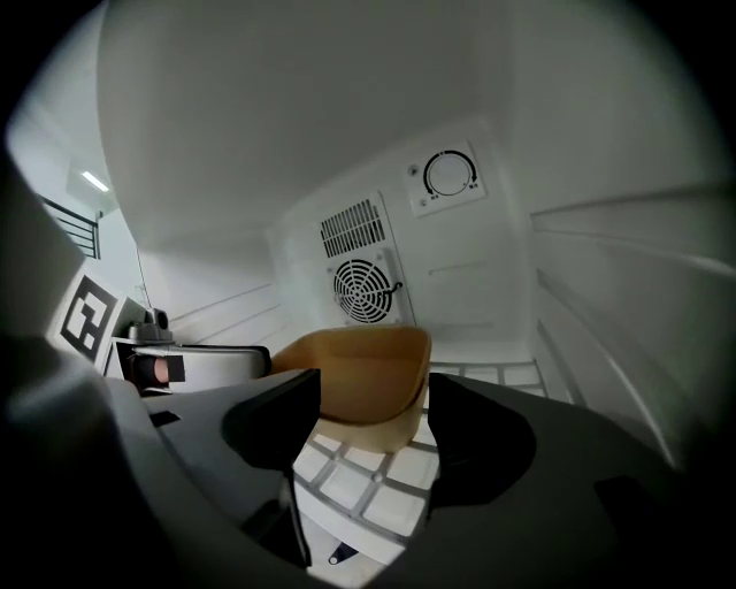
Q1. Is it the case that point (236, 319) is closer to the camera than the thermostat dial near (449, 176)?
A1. No

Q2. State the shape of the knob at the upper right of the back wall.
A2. The knob is round.

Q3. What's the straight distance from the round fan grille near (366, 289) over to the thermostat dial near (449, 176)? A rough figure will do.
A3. That's roughly 14 cm.

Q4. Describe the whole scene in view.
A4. A wide-angle camera looks into a white compartment that resembles the inside of a refrigerator, with a vent, a fan grille and a dial on its back wall. A tan, open container sits on a white rack between two dark gripper fingers. On the left, outside the compartment, a black-and-white marker and a bright ceiling light can be seen.

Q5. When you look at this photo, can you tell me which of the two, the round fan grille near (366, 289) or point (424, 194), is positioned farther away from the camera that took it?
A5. The round fan grille near (366, 289) is the more distant one.

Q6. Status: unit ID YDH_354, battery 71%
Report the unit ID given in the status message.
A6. YDH_354

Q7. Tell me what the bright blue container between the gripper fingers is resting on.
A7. The container is tan, not blue; it's on a white rack.

